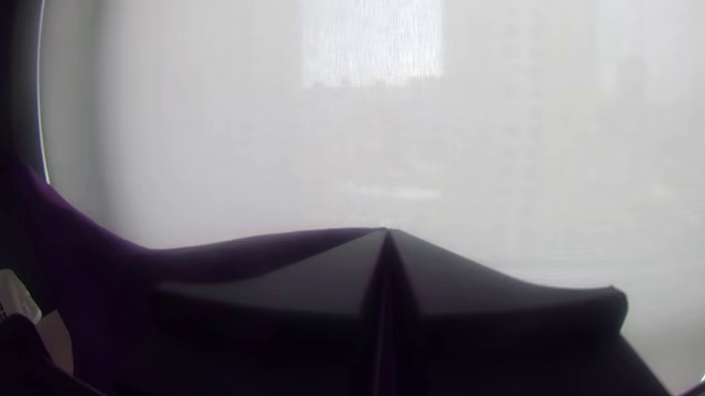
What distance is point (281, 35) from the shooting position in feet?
1.40

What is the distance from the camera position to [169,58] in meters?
0.50

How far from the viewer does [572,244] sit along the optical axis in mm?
387

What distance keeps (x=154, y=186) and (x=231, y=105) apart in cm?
25.5

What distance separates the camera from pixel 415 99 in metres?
0.40

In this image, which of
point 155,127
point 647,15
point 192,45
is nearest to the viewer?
point 647,15

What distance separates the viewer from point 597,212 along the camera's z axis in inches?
14.32

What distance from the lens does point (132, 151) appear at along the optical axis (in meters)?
0.58

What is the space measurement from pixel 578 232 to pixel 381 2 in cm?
39.9

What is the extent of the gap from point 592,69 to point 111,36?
87.4 cm

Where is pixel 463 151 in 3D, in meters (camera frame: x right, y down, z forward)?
(0.137, -0.055, 0.402)

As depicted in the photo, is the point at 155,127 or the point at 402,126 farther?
the point at 155,127

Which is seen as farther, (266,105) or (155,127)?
(155,127)

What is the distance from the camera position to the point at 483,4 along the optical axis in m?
0.34

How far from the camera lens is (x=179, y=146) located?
53.7 cm

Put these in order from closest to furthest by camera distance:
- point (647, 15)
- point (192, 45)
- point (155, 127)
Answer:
point (647, 15)
point (192, 45)
point (155, 127)

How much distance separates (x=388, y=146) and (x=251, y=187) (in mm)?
226

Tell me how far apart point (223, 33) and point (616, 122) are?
0.57 m

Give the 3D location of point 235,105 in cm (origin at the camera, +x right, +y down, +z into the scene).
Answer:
(-18.0, -13.4, 48.1)

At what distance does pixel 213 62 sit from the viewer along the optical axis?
0.47 m

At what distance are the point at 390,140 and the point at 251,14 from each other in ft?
0.91

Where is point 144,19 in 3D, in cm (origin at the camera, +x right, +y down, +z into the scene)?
(-41.5, -31.8, 49.6)

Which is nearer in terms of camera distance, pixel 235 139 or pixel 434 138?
pixel 434 138
